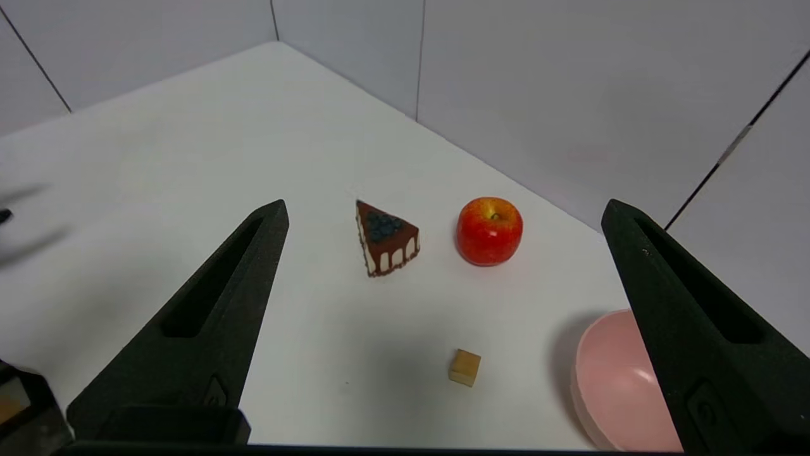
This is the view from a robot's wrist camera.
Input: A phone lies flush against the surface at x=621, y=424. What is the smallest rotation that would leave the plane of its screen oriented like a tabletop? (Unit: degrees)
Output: 2 degrees
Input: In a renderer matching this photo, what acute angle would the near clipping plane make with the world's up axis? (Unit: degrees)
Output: 49 degrees
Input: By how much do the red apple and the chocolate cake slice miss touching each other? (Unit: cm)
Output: 4.4 centimeters
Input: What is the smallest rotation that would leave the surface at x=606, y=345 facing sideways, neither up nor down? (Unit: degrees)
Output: 28 degrees
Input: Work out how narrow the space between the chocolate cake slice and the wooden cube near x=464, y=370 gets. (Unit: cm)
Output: 12.3 centimeters
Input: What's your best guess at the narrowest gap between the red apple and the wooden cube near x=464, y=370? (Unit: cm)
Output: 11.2 centimeters
